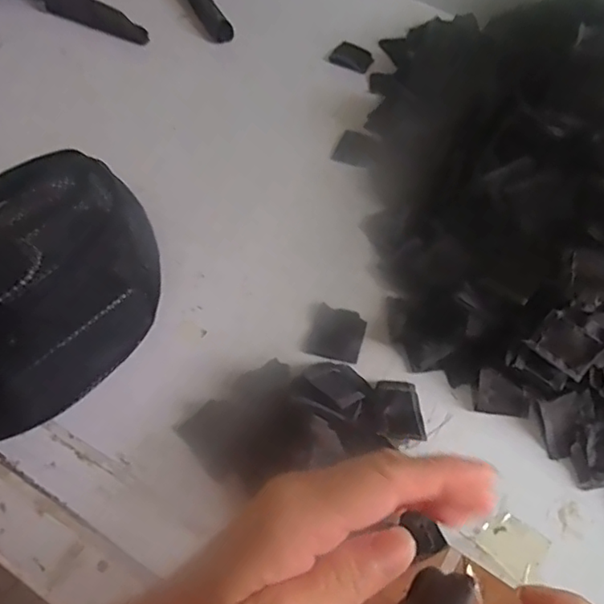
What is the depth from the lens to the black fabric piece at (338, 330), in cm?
52.0
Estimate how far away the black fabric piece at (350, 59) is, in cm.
75.3
